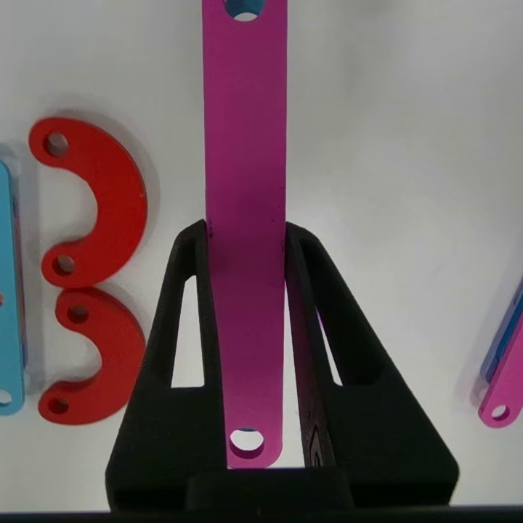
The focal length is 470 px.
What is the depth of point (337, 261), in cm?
21.4
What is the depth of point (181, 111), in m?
0.19
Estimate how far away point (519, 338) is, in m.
0.22
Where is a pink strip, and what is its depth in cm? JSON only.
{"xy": [235, 197], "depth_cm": 12.1}
